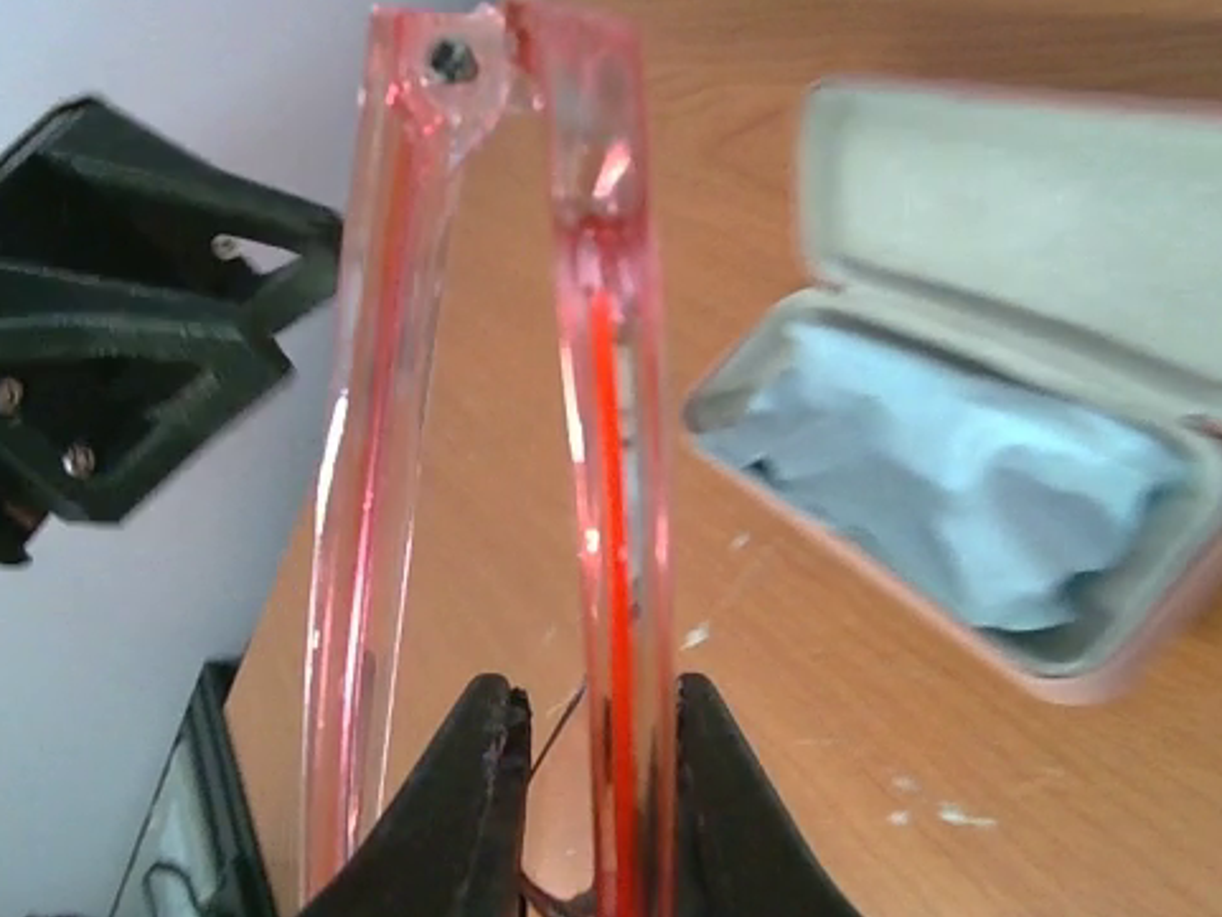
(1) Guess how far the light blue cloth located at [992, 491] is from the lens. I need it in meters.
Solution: ~0.248 meters.
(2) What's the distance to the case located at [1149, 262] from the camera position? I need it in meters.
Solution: ~0.239 meters.
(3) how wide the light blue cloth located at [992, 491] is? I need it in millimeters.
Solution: ~59 millimeters.
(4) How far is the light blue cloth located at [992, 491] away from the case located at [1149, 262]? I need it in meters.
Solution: ~0.067 meters.
